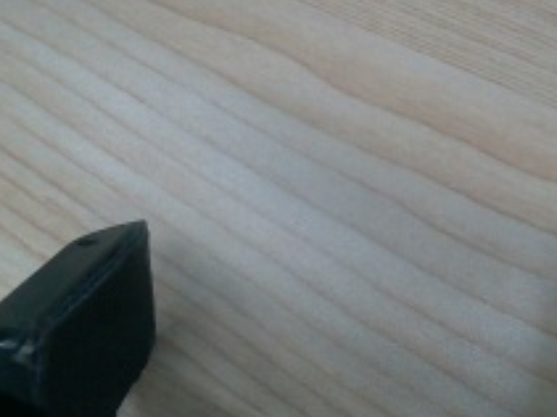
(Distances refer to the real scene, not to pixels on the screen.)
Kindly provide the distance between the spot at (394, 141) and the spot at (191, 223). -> about 1.9 inches
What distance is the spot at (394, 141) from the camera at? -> about 4.9 inches
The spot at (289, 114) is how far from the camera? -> about 5.1 inches
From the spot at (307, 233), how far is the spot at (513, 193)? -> about 1.7 inches
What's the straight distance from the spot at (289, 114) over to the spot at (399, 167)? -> about 1.1 inches
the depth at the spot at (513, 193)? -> about 4.6 inches
